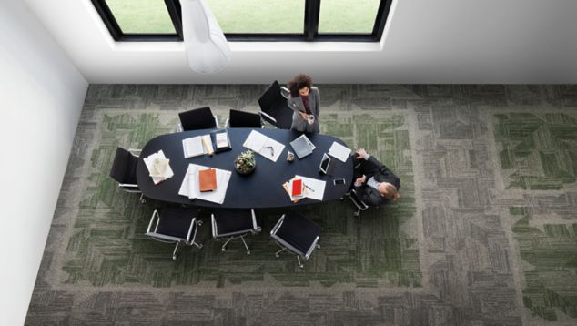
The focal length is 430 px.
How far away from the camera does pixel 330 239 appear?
17.4 feet

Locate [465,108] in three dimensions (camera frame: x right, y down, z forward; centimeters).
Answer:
(247, -75, 605)

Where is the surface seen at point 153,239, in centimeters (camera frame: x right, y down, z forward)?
(-166, 93, 532)

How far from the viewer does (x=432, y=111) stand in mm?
6031

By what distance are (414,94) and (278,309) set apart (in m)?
3.47

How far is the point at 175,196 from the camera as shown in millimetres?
4625

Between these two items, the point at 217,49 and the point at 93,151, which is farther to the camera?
the point at 93,151

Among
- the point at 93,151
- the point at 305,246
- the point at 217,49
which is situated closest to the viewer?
the point at 217,49

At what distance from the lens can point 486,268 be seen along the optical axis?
511cm

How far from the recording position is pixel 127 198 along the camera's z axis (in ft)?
18.2

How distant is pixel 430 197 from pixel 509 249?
42.7 inches

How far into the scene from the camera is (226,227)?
4.79 m

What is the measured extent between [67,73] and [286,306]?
4100 mm

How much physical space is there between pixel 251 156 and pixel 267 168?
8.5 inches

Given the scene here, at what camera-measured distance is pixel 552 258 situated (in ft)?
16.8

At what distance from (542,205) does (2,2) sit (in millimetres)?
6559

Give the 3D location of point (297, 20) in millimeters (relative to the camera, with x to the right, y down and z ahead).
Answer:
(111, -1825, 5559)

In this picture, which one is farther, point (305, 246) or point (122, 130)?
point (122, 130)

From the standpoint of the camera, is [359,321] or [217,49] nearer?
[217,49]

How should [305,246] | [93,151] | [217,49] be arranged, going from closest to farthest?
[217,49] < [305,246] < [93,151]

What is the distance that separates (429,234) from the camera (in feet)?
17.4

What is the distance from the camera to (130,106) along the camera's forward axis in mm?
6145

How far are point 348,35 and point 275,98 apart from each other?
1277mm
